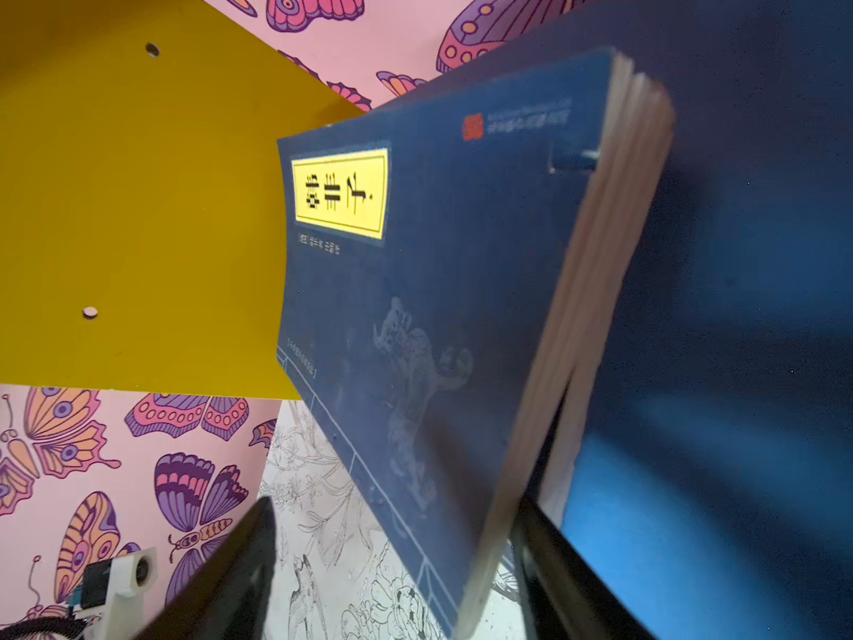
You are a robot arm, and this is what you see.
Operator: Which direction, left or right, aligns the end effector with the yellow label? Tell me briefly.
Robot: Left.
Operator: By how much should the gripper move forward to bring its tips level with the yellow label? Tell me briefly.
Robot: That'd be 10.0 cm.
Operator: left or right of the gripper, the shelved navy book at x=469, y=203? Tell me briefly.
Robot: That's right.
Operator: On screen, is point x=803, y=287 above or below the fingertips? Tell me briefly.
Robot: In the shot, point x=803, y=287 is above the fingertips.
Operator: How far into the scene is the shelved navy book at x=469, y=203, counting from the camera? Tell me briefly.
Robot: That's 9.4 cm.
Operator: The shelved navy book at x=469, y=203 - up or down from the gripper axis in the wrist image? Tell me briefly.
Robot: Move up in the image.
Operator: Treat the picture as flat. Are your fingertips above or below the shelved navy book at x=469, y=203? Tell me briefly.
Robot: In the picture, the fingertips are below the shelved navy book at x=469, y=203.
